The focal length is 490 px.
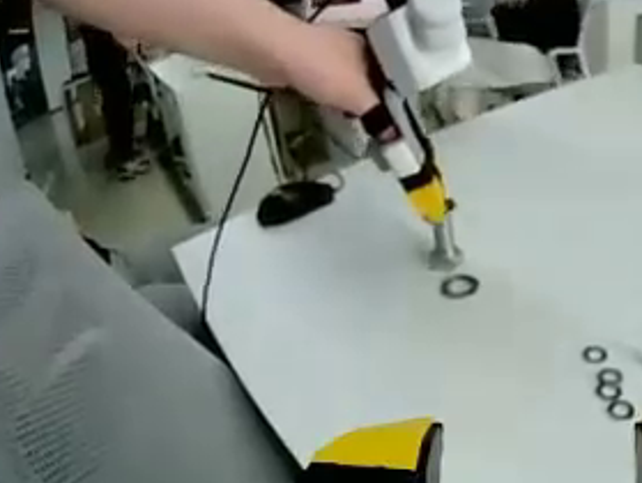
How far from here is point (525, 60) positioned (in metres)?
2.137

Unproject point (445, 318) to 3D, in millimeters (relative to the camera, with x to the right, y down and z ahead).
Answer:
(105, 67, 408)

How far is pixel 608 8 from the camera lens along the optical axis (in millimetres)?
2769

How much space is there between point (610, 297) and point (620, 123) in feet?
1.630

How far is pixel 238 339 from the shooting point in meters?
0.462

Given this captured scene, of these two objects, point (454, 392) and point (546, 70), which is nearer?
point (454, 392)

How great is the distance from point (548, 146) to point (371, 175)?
0.908 ft

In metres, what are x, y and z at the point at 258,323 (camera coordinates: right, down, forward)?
(-0.064, 0.078, 0.476)

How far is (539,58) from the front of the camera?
2114mm

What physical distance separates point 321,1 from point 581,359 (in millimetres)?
898

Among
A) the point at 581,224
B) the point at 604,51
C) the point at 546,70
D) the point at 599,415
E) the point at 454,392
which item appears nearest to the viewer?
the point at 599,415

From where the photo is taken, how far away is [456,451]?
292mm

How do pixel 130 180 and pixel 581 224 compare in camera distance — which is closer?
pixel 581 224

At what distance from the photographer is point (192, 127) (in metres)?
2.094

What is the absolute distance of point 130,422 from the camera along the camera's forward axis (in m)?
0.285

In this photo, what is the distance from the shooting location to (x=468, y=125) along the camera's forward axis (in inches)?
32.30

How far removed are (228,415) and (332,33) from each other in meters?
0.302

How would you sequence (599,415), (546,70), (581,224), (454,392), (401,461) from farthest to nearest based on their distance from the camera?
(546,70), (581,224), (454,392), (599,415), (401,461)

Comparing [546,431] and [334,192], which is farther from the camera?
[334,192]

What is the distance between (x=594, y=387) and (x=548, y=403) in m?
0.036

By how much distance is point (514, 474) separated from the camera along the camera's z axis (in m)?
0.262

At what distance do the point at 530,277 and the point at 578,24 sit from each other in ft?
7.718

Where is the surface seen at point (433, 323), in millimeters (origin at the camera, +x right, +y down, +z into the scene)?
(95, 71, 409)
